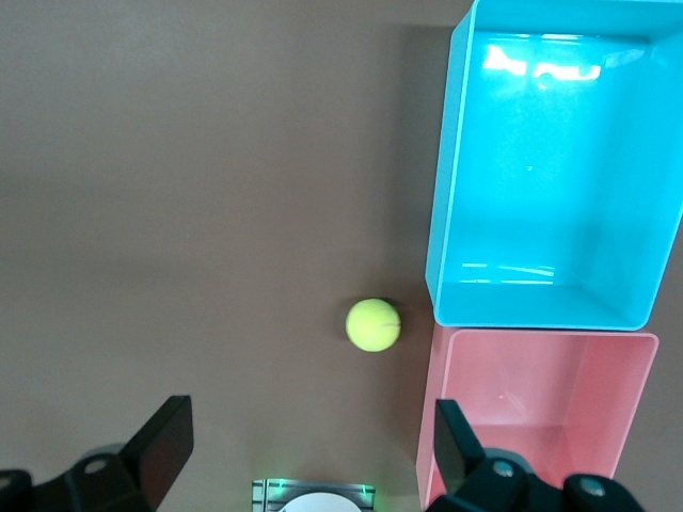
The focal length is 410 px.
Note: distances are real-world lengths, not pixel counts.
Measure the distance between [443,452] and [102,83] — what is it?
1.661 feet

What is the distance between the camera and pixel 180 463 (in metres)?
0.141

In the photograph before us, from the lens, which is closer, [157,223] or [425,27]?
[425,27]

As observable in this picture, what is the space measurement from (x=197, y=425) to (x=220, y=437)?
0.039 m

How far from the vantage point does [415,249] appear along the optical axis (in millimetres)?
523

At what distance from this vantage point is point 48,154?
47.4 cm

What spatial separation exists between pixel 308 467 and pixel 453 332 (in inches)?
13.61

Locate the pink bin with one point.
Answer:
(428,426)

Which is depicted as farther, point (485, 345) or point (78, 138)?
point (485, 345)

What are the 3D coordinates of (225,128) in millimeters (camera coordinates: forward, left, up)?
(470, 135, 148)

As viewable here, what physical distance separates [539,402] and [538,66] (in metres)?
0.454

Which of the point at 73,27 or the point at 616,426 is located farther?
the point at 616,426

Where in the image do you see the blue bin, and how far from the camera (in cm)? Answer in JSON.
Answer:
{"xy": [444, 213], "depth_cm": 43.0}

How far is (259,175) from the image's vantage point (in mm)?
488

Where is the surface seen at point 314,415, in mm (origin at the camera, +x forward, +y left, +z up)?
(601, 44, -230)

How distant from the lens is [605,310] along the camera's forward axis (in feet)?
1.591

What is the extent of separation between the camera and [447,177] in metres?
0.421

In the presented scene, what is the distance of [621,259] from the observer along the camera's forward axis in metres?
0.485

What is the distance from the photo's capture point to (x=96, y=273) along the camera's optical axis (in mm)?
522
